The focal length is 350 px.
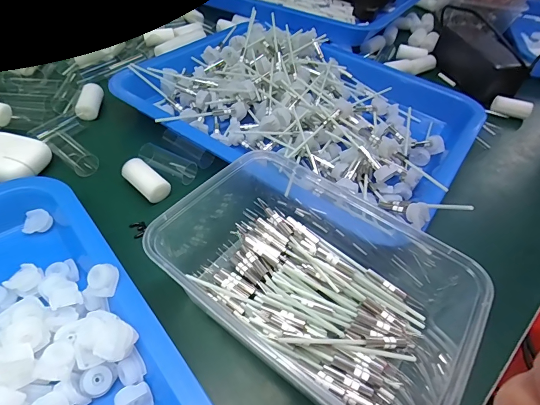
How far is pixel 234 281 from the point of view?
236mm

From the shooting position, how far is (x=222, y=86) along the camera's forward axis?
0.363 m

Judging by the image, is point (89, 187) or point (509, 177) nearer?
point (89, 187)

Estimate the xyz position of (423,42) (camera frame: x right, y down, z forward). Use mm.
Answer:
(241, -250, 546)

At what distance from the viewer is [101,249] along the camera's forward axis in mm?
222

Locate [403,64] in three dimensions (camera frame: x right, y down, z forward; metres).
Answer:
(0.183, -0.190, 0.478)

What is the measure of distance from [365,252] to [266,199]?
80 millimetres

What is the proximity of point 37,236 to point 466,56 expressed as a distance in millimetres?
526

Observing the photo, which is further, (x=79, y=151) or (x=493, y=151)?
(x=493, y=151)

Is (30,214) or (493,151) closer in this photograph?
(30,214)

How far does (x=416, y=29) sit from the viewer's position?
563mm

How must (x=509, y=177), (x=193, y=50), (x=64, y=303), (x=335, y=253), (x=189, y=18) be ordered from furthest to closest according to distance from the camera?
(x=189, y=18) → (x=193, y=50) → (x=509, y=177) → (x=335, y=253) → (x=64, y=303)

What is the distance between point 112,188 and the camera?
29.7cm

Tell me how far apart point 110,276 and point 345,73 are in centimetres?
36.0

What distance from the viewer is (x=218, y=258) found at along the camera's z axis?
251mm

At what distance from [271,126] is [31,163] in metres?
0.205

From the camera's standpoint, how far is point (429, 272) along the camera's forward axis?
0.247 meters

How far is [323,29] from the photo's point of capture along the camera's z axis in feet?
1.581

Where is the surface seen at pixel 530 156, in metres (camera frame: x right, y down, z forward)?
(0.284, -0.050, 0.381)

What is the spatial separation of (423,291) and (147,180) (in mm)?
224

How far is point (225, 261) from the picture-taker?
0.250 m

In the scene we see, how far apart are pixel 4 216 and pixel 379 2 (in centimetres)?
59.8

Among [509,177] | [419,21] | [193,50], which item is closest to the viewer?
[509,177]
